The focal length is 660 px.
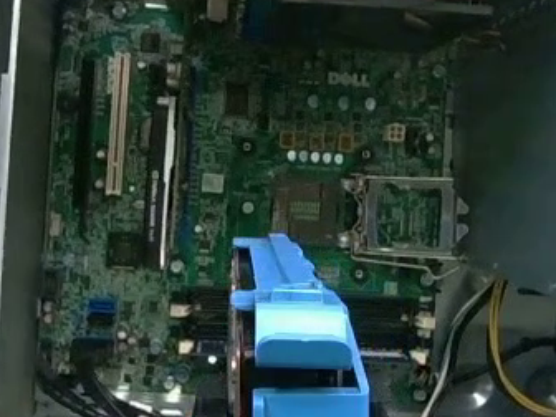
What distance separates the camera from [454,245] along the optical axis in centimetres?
39.5

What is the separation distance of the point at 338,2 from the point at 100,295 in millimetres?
237

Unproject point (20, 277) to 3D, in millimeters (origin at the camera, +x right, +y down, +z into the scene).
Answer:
(-136, 36, 345)

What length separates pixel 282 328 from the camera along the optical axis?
12.8 centimetres

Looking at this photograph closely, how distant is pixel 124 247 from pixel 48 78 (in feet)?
0.364

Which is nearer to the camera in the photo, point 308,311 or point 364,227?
point 308,311

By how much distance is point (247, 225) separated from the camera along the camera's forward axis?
16.11 inches

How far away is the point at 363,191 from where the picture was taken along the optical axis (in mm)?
410

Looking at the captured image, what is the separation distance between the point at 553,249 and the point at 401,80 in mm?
157

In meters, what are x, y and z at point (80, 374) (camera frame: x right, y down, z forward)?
(-0.108, 0.090, 0.360)

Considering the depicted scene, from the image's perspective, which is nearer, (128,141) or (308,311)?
(308,311)

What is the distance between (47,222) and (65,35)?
115mm

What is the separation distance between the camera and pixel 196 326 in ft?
1.298

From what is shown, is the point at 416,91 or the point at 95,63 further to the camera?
the point at 416,91

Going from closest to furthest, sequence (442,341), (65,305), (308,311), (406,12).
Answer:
(308,311), (406,12), (65,305), (442,341)

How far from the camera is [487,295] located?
41.6 cm

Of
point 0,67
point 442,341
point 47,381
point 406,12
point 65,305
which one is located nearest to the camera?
point 0,67

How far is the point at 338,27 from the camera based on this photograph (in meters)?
0.313

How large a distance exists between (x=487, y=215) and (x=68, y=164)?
24.6 cm

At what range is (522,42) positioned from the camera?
0.333 meters

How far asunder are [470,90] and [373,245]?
11.2 cm

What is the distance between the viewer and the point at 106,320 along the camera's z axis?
1.307 ft

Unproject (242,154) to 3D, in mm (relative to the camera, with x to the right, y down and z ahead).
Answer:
(-22, -34, 406)
